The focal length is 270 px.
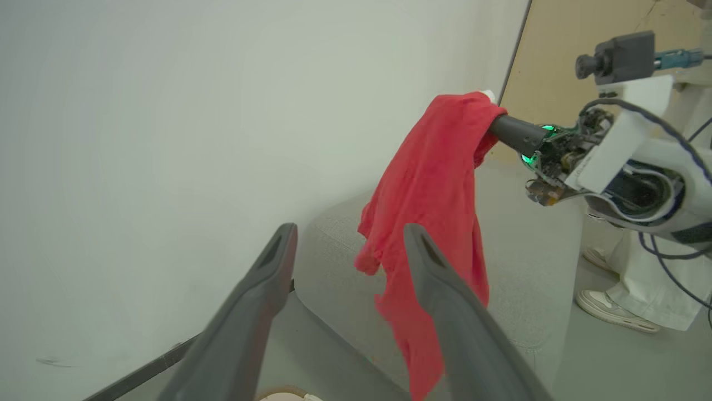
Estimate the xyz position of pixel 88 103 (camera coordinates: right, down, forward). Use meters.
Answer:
(-0.370, -0.124, 0.361)

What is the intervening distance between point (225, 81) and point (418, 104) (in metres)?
0.782

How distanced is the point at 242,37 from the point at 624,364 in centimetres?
132.4

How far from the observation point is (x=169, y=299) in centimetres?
56.6

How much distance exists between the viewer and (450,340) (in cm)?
7.2

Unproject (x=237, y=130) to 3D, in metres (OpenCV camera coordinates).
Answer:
(-0.236, -0.125, 0.549)

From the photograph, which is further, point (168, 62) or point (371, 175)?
point (371, 175)

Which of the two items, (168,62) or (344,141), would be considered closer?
(168,62)

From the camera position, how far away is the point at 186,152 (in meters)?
0.489

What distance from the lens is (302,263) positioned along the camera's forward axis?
2.027ft

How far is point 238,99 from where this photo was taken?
0.527 m

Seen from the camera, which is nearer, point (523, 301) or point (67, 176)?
point (67, 176)

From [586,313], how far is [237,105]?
4.256 ft

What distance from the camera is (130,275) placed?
0.489m

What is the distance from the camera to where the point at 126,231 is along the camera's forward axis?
0.458 metres

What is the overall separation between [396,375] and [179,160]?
1.853 feet

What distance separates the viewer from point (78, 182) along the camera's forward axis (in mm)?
383

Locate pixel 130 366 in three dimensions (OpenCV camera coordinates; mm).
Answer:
(-468, 366, 543)

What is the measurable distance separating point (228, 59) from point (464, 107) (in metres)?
0.438

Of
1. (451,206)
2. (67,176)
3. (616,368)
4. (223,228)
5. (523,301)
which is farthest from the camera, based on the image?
(616,368)

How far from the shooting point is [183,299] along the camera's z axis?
0.593 meters

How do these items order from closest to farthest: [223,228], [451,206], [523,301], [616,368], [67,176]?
1. [451,206]
2. [67,176]
3. [523,301]
4. [223,228]
5. [616,368]

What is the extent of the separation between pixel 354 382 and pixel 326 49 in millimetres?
791
